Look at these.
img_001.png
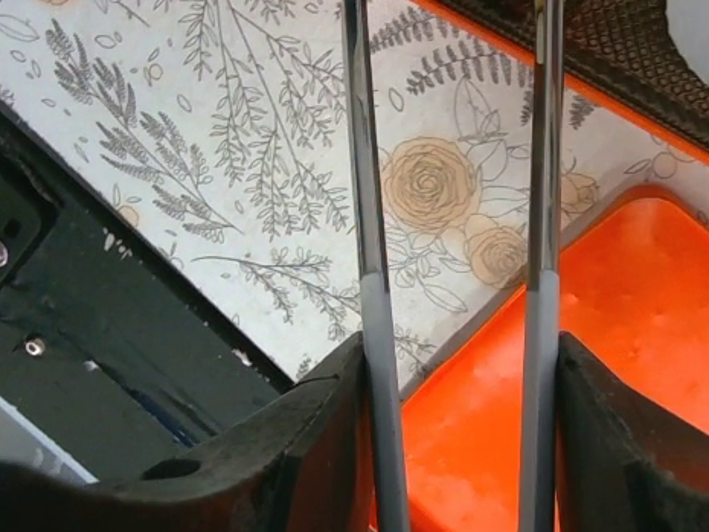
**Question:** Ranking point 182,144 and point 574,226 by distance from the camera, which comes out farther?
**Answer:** point 182,144

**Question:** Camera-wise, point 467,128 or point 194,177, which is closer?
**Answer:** point 467,128

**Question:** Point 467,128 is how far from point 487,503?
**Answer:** about 6.9 inches

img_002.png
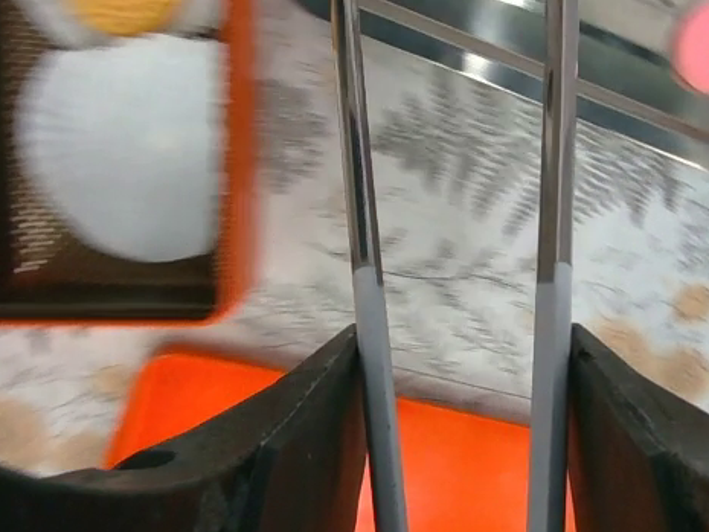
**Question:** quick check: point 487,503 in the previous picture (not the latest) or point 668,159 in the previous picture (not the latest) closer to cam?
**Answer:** point 668,159 in the previous picture (not the latest)

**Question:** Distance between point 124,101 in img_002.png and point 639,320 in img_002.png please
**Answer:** about 10.3 inches

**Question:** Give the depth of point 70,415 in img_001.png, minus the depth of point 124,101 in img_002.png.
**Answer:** 2.3 inches

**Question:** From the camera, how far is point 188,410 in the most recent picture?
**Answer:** about 12.8 inches

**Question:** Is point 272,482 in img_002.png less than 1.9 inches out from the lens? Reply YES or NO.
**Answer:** NO

